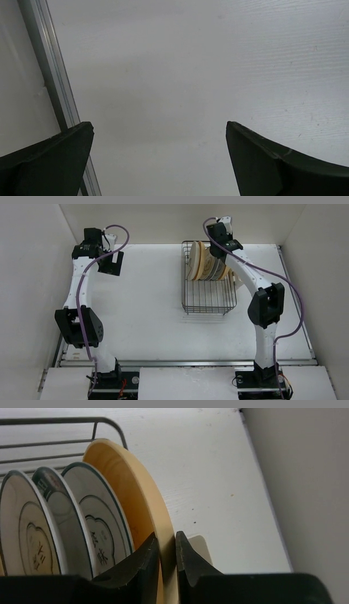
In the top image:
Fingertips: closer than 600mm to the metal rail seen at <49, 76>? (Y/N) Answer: Y.
